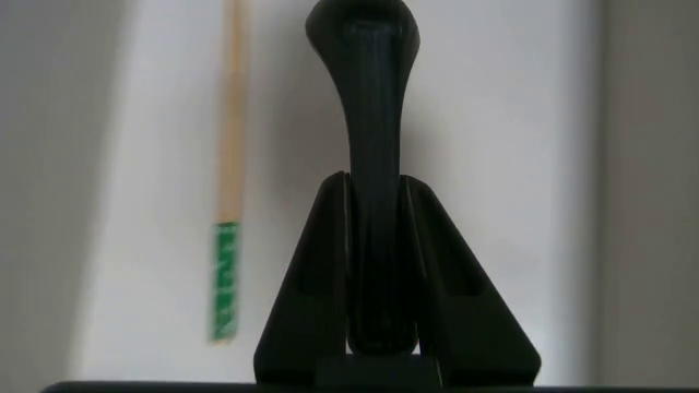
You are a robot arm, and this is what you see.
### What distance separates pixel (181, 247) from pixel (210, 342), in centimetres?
It's about 7 centimetres.

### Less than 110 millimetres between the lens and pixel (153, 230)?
Nope.

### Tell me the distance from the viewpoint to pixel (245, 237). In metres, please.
The camera is 0.24 metres from pixel (245, 237).

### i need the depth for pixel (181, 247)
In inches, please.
I'd estimate 10 inches.

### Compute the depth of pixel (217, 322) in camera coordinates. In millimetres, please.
Somewhere near 234 millimetres.

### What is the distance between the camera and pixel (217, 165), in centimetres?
Around 25 centimetres.

